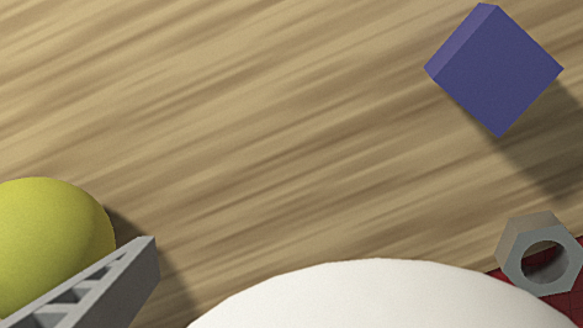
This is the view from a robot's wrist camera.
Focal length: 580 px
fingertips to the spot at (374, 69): 12 cm.
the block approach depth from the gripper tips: 8 cm.
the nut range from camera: 26 cm.
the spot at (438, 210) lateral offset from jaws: 3 cm right.
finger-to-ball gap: 14 cm.
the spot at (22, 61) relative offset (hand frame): 14 cm left; 3 cm up; 12 cm forward.
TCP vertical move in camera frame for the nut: Down.
